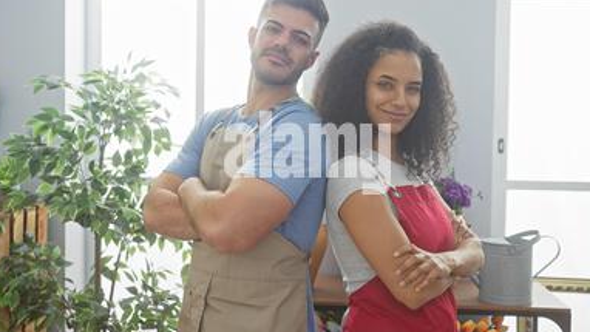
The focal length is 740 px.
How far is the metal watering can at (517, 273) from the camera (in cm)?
165.0
